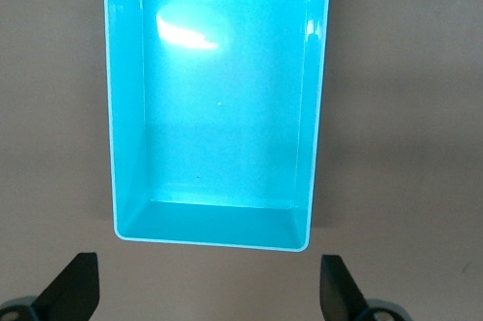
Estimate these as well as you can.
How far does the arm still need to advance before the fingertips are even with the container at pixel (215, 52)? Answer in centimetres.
36.1 cm
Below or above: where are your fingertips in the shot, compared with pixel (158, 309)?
above
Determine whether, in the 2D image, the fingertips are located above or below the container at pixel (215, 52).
below
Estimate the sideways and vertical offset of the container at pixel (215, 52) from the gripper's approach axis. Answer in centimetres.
1.4 cm left, 14.2 cm up
